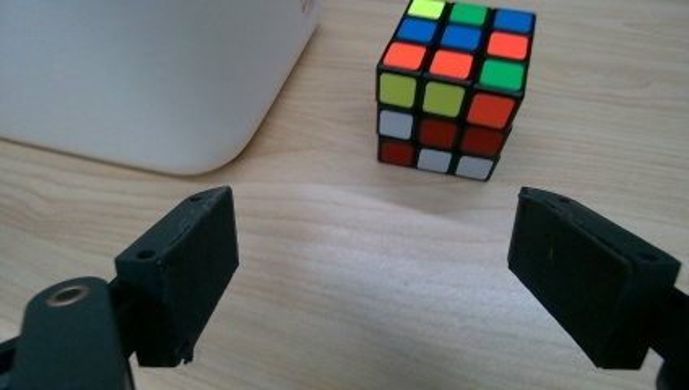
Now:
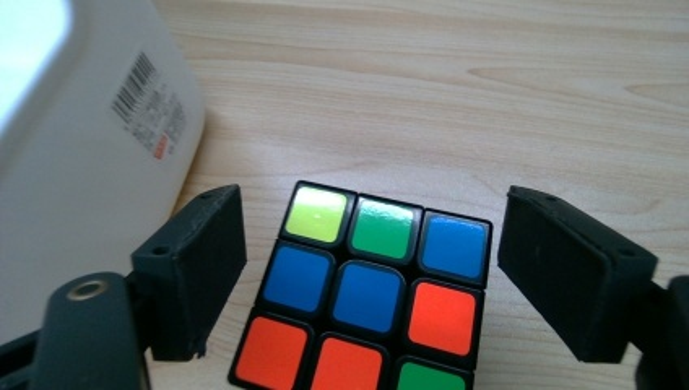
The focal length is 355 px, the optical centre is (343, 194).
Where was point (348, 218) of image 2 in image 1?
[446, 9]
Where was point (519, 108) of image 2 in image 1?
[545, 30]
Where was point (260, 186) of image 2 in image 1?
[356, 62]
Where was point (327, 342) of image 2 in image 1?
[437, 53]
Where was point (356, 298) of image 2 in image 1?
[454, 37]
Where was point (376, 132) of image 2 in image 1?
hidden
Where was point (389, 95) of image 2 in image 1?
hidden
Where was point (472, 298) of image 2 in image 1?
[525, 39]
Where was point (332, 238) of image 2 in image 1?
[437, 16]
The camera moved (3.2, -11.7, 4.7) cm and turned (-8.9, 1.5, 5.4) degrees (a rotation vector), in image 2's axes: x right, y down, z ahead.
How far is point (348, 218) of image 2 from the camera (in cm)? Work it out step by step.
Same point in image 1: (446, 9)
Lens distortion: small
Without the rotation = (446, 9) rotated by (8.9, -1.5, -5.4) degrees = (424, -76)
Shift in y = -76 - 218 = -294 px
Pixels from centre = -76 - 194 = -270 px
Depth = (focal length * move down - pixels from centre * move ahead) / shift = (355 * (-11.7) - (-270) * 4.7) / (-294) = (-4153.5 - (-1269)) / (-294) = -2884.5 / (-294) = 9.8 cm
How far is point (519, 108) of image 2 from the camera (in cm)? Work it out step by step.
Same point in image 1: (545, 30)
Lens distortion: small
Without the rotation = (545, 30) rotated by (8.9, -1.5, -5.4) degrees = (531, -60)
Shift in y = -60 - 108 = -168 px
Pixels from centre = -60 - 194 = -254 px
Depth = (focal length * move down - pixels from centre * move ahead) / shift = (355 * (-11.7) - (-254) * 4.7) / (-168) = (-4153.5 - (-1193.8)) / (-168) = -2959.7 / (-168) = 17.6 cm
